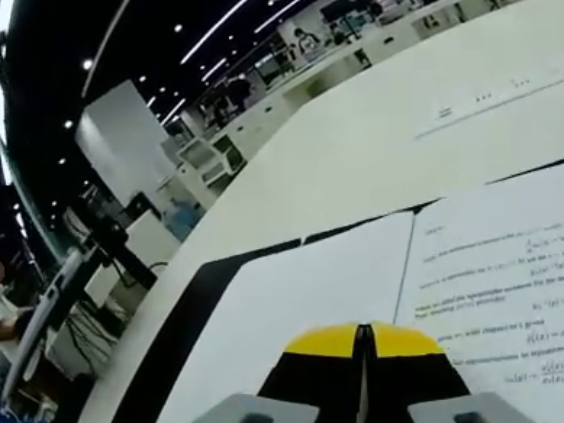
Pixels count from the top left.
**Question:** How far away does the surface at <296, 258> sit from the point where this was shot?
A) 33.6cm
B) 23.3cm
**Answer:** B

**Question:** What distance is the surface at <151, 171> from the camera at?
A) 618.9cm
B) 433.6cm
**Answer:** B

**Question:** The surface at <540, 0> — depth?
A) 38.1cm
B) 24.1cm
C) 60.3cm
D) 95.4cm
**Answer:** A

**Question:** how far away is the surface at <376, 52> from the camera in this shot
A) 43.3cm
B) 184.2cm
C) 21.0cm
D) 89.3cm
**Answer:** B

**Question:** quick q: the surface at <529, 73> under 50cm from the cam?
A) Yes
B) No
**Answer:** A

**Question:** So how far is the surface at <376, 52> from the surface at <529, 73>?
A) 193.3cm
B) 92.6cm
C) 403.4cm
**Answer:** A

